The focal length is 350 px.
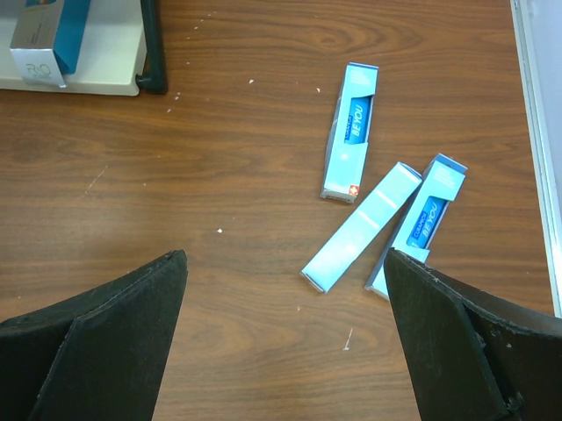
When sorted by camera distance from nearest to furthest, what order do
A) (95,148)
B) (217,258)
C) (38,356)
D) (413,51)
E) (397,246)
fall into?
(38,356), (397,246), (217,258), (95,148), (413,51)

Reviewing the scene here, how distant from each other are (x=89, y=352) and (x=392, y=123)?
413 millimetres

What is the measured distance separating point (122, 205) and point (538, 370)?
40.7cm

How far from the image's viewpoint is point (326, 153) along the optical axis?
40.5 centimetres

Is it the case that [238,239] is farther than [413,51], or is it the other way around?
[413,51]

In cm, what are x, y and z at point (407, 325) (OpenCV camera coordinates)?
(4.2, 3.9, 12.3)

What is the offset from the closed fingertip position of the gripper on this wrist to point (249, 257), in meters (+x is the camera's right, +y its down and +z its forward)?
(-0.040, 0.028, 0.230)

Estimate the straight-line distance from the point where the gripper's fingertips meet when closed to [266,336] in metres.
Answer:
0.237

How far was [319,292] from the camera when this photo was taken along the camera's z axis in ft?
1.219

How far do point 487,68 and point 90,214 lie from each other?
52.5cm

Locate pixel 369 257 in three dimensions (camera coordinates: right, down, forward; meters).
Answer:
(0.090, 0.046, 0.382)

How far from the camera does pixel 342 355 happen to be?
357 mm

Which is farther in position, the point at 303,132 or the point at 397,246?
the point at 303,132

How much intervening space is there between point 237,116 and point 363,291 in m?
0.254

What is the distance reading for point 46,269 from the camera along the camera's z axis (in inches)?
14.66

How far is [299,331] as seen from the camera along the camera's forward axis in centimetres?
36.2

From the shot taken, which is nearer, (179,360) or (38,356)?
(38,356)

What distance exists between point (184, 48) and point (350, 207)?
29.6 centimetres

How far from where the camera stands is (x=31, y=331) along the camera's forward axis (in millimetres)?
62

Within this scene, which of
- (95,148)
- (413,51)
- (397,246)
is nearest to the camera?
(397,246)

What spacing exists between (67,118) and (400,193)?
0.403m

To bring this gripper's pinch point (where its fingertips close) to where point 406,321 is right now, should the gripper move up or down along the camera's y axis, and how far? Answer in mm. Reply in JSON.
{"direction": "down", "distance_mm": 20}

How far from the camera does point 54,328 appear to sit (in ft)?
0.221

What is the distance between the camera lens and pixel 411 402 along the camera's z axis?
13.65 inches

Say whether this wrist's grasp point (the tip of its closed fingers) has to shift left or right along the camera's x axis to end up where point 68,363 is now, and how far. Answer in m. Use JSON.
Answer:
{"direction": "left", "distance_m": 0.044}

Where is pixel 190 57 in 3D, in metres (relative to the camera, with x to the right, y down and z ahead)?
(-0.126, -0.204, 0.441)

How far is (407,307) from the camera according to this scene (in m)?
0.121
